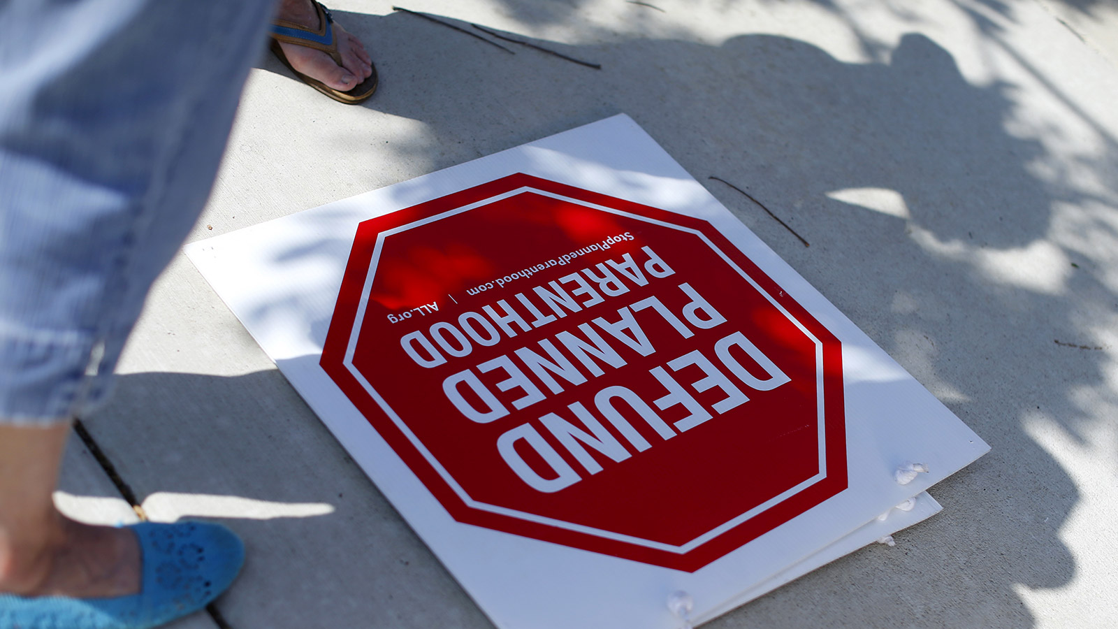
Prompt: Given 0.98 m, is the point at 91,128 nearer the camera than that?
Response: Yes.

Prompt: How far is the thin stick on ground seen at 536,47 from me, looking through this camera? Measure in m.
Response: 1.247 m.

